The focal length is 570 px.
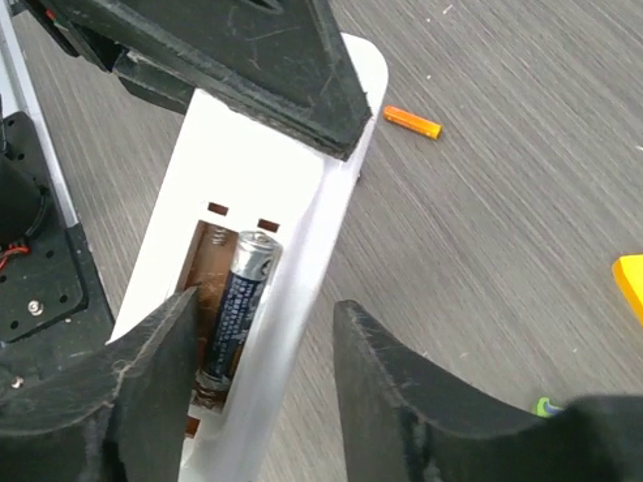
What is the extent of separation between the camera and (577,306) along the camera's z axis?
0.351 m

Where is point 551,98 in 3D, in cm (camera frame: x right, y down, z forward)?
(16.1, -10.1, 41.1)

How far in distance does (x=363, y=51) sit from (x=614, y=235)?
0.279 metres

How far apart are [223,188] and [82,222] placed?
1.061 ft

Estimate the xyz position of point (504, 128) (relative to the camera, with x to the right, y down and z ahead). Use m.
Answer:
(0.127, -0.079, 0.406)

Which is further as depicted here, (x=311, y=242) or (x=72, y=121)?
(x=72, y=121)

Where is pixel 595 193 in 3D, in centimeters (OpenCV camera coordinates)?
(17.6, -3.1, 37.8)

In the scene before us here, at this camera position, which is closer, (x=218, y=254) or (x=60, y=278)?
(x=218, y=254)

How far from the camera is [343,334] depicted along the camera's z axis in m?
0.130

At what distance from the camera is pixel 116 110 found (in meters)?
0.463

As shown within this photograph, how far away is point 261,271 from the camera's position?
141 millimetres

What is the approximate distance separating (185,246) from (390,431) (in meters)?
0.080

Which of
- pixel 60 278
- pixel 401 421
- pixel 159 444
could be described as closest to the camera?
pixel 401 421

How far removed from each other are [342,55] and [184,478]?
111 millimetres

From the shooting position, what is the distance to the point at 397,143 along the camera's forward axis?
1.355ft

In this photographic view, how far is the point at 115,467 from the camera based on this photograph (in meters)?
0.074

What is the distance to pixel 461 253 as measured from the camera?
1.227 ft

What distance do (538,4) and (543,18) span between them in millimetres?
15

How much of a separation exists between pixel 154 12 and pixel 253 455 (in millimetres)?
113

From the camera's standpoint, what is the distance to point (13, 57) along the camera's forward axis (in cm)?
50.6

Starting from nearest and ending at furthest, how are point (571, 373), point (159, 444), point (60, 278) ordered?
point (159, 444) → point (571, 373) → point (60, 278)

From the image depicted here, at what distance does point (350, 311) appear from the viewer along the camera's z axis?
132 mm
